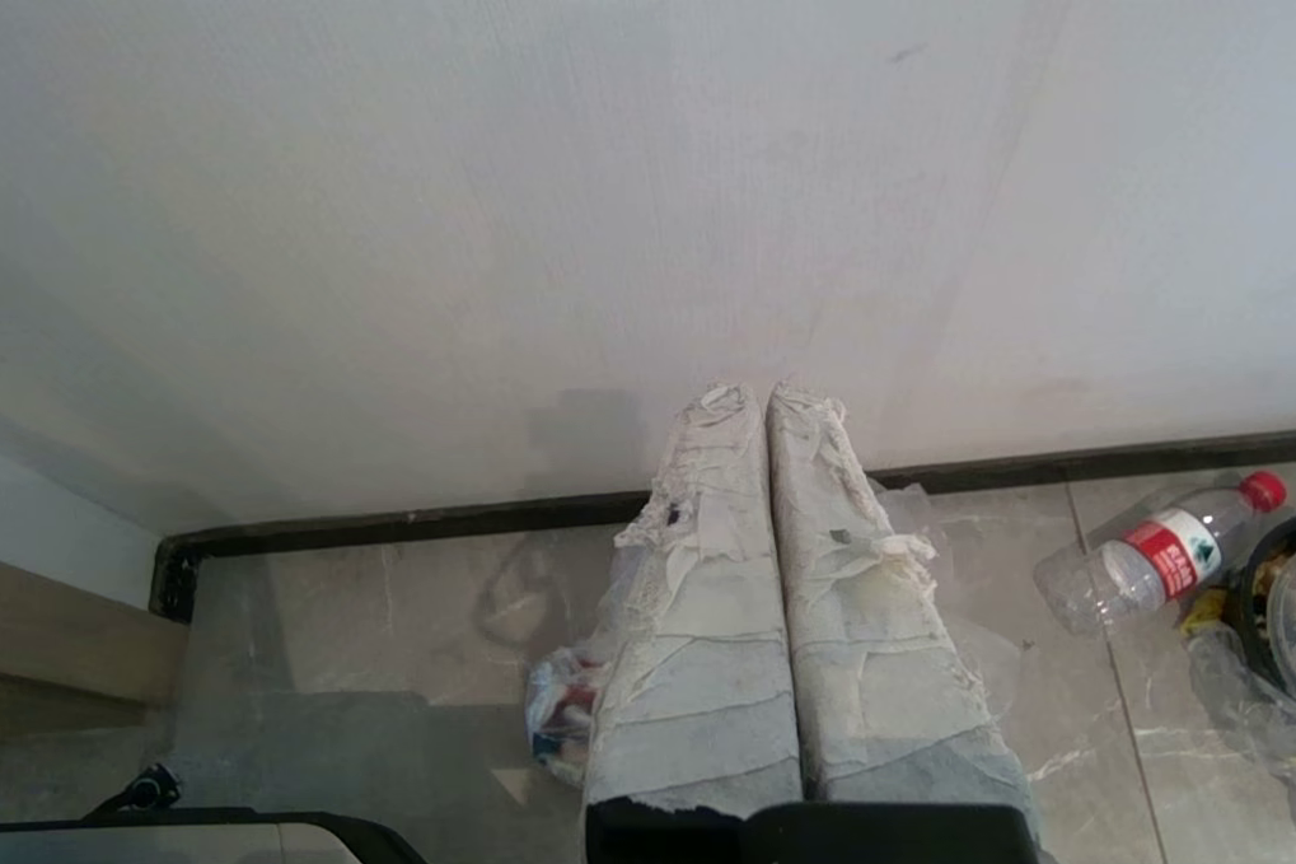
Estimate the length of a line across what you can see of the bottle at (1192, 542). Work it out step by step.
Actual span ≈ 21.4 cm
Endpoints: (1052, 609), (1283, 500)
Span in pixels = sqrt((1283 - 1052)^2 + (609 - 500)^2) = 255 px
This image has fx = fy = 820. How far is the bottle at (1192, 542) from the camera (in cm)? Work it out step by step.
Depth = focal length * actual span / span in pixels = 820 * 21.4 / 255 = 68.8 cm
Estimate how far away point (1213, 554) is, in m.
0.65
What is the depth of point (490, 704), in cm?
68.9
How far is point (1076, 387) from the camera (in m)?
0.60
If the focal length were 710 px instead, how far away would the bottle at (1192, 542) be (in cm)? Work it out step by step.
Depth = focal length * actual span / span in pixels = 710 * 21.4 / 255 = 59.6 cm
